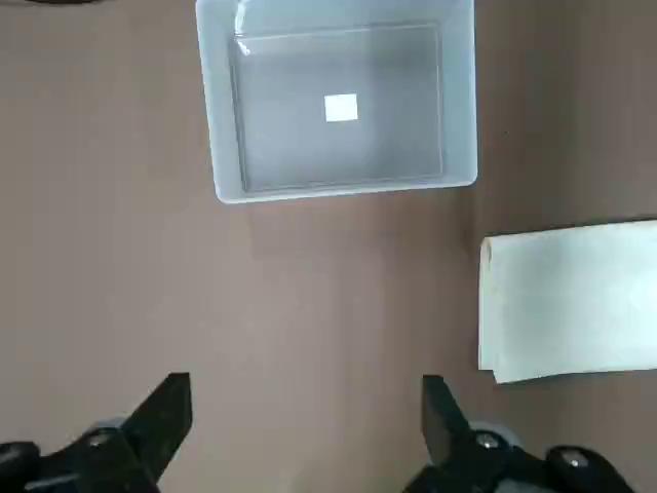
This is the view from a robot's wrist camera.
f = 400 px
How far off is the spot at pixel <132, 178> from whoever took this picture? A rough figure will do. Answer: Depth: 58 cm.
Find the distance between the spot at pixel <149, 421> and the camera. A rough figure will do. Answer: 11 cm.
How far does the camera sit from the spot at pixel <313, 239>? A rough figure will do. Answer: Roughly 60 cm.
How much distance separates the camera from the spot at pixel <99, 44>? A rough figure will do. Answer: I'd estimate 56 cm.
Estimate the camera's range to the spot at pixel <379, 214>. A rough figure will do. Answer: Roughly 59 cm from the viewpoint.
